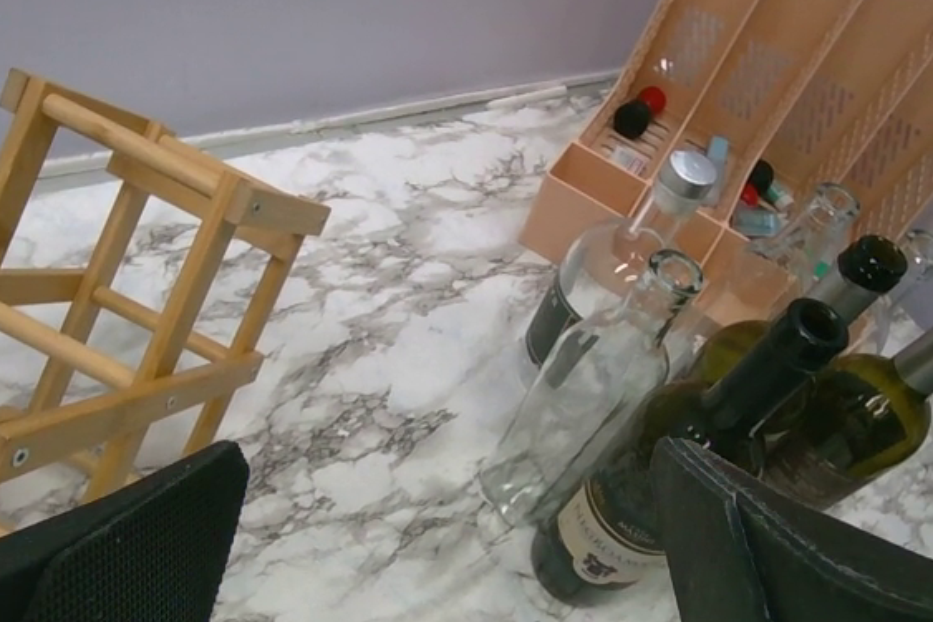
**Question:** When listing objects in order starting from the image's right edge, does the small bottle at [605, 369] come after or before the gripper?
**Answer:** before

**Question:** Ranked by vertical place in the image, with rank 1 nearest the top edge, which of the silver cap at [688, 174] or the small bottle at [605, 369] has the higher-numbered rank?
**Answer:** the small bottle

